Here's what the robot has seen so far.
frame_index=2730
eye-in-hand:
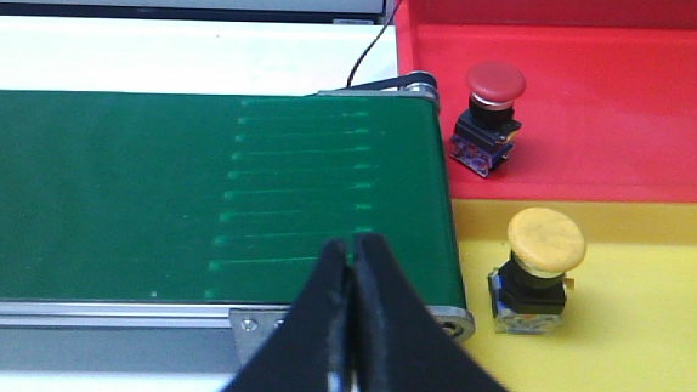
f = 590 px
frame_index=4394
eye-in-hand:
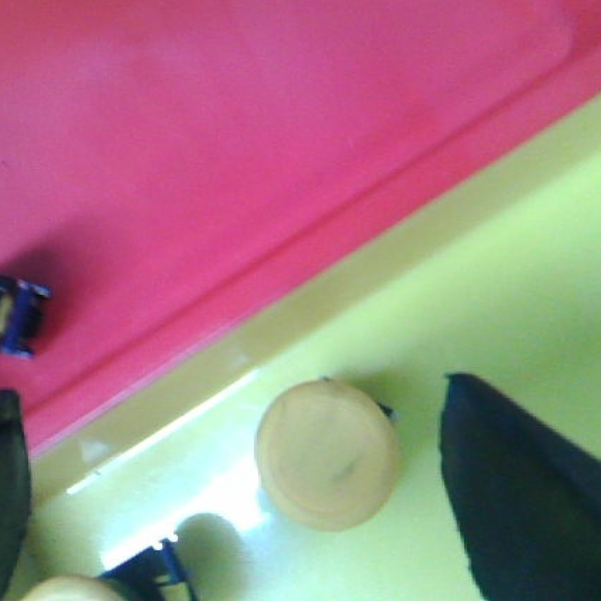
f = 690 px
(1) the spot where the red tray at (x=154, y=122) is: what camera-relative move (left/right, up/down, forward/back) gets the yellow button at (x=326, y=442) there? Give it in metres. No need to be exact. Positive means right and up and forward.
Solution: [-0.06, +0.11, +0.12]
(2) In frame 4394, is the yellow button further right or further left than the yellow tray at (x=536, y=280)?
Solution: left
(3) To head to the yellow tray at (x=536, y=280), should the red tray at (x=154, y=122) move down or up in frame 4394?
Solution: down
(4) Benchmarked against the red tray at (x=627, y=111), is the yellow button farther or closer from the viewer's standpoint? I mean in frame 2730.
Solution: closer
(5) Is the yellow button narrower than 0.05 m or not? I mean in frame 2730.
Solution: yes
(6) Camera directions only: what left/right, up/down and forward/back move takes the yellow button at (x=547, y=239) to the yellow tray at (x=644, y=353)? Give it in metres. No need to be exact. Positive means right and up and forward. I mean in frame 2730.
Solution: [+0.06, -0.07, +0.04]
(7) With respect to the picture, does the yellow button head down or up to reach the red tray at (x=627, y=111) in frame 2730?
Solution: up
